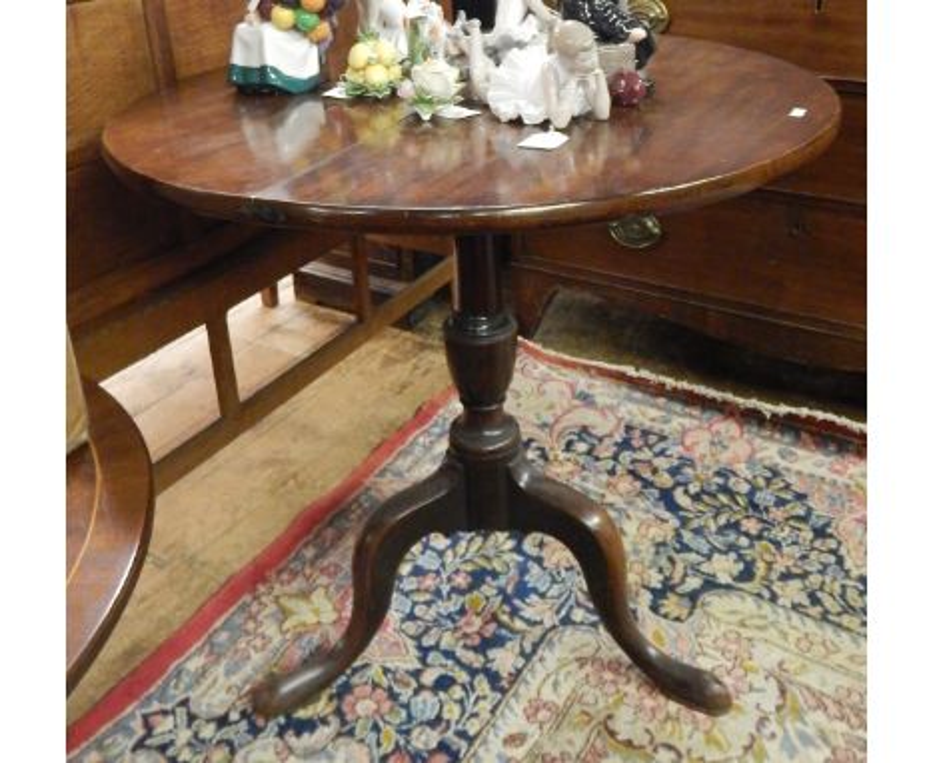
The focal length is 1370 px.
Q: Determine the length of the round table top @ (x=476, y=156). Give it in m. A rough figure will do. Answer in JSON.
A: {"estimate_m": 0.8}
